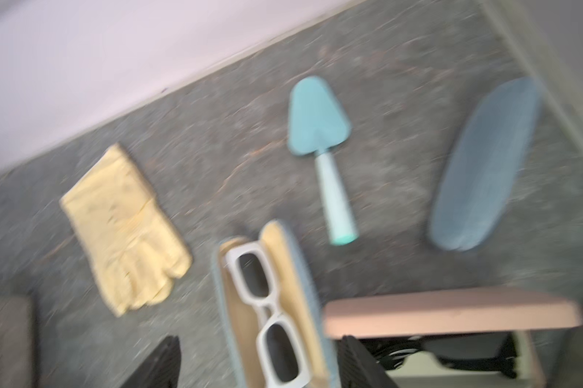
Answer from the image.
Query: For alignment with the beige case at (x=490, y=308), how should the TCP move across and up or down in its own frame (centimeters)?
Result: Shift 15.7 centimeters right and 4.1 centimeters down.
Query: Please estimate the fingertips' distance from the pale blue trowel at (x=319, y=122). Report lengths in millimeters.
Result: I'd put it at 276 millimeters.
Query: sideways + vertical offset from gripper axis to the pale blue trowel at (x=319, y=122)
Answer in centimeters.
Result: Move 7.7 centimeters right and 4.4 centimeters up.
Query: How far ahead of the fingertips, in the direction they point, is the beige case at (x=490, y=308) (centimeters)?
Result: 6.0 centimeters forward.
